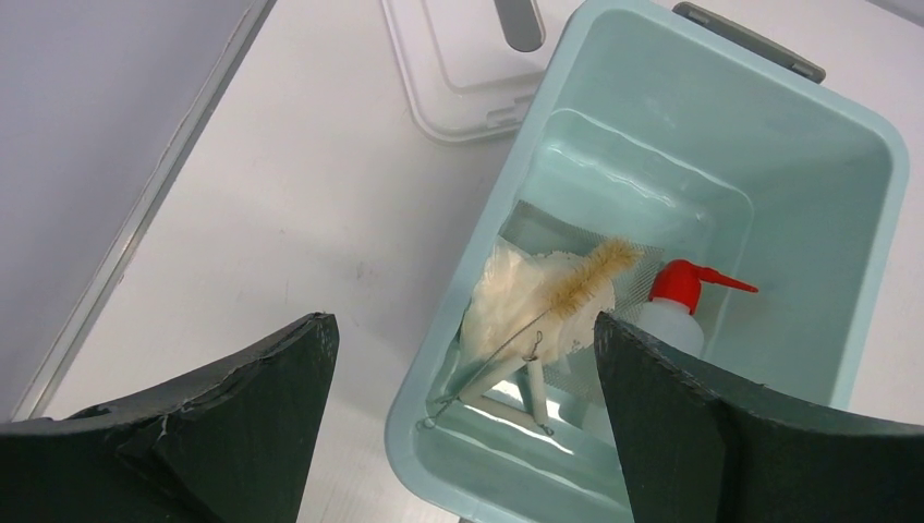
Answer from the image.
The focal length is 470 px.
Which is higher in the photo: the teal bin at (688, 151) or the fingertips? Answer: In the photo, the teal bin at (688, 151) appears higher than the fingertips.
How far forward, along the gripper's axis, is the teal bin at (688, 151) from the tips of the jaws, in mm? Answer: Approx. 213 millimeters.
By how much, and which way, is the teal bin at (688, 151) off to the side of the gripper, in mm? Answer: 176 millimeters to the right.
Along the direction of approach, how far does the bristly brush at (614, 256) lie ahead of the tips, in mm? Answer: Looks like 148 millimeters.
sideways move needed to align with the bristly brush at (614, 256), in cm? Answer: 11.7 centimeters to the right, more or less.
